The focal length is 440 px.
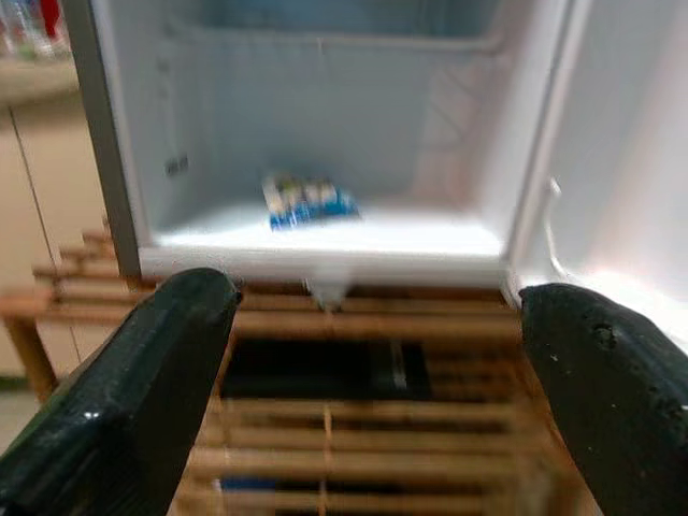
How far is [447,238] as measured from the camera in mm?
455

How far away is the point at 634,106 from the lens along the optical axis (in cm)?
26.0

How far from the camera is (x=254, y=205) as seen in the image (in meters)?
0.525

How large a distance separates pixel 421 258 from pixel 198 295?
35.7cm

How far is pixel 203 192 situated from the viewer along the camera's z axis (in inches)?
20.85

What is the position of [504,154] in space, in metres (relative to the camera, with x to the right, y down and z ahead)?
(0.160, -0.096, 0.432)

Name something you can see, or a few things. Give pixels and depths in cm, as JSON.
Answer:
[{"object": "packet", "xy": [306, 201], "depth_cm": 48.3}]

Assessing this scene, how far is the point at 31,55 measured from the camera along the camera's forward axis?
900 millimetres

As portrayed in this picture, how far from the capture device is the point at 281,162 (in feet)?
1.899

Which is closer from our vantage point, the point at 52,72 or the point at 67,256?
the point at 67,256

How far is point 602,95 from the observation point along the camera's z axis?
10.06 inches

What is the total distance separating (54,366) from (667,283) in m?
0.545

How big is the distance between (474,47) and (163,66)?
0.332 m

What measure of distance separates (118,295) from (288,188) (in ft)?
0.684

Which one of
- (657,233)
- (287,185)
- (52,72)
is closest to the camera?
(657,233)

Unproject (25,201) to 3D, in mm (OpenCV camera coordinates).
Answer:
(-651, -98, 877)

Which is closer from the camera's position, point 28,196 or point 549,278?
point 549,278

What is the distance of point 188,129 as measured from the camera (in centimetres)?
50.1
